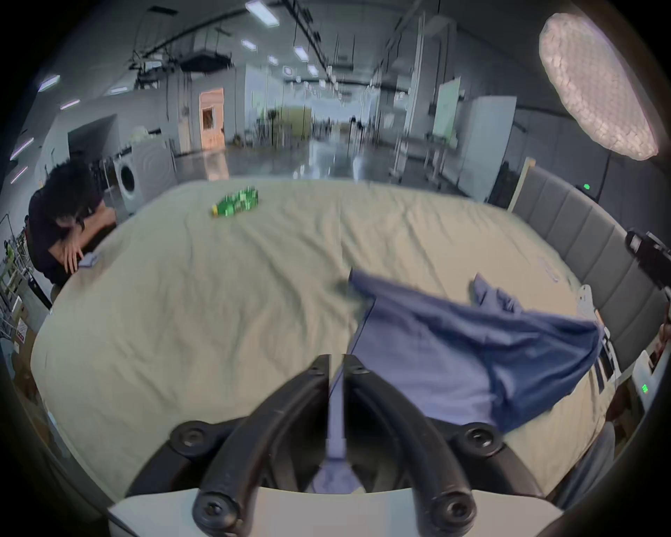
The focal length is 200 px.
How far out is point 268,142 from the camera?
488.0 cm

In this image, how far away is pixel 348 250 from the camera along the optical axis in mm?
425

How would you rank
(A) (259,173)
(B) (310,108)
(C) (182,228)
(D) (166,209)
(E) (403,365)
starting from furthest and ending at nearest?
(B) (310,108), (A) (259,173), (D) (166,209), (C) (182,228), (E) (403,365)

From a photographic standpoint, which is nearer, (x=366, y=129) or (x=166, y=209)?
(x=166, y=209)

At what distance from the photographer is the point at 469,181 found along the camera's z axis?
252.6 cm

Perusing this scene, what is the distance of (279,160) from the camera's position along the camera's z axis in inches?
136.35

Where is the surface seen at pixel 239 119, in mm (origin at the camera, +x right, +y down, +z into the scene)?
(-3045, -4725, 4639)

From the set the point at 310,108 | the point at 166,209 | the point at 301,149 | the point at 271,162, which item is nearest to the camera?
the point at 166,209

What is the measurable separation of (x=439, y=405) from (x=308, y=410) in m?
0.225

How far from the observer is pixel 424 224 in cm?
56.9

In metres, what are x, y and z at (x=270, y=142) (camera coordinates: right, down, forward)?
(-1.908, -3.715, 4.855)

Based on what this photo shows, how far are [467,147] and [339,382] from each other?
152.83 inches

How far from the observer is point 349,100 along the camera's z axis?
4.822 m

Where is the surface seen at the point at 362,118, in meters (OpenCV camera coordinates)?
(0.853, -4.787, 5.125)

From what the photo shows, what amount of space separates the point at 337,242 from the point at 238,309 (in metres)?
0.255

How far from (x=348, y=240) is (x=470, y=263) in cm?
31.7

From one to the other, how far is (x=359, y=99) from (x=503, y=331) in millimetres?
7121

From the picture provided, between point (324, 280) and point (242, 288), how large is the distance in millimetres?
144

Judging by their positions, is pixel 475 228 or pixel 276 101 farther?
pixel 276 101

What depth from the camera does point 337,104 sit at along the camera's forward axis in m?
4.911

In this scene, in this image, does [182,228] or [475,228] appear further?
[475,228]

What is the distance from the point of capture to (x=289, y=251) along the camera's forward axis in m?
0.405

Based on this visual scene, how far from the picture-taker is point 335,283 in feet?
1.136
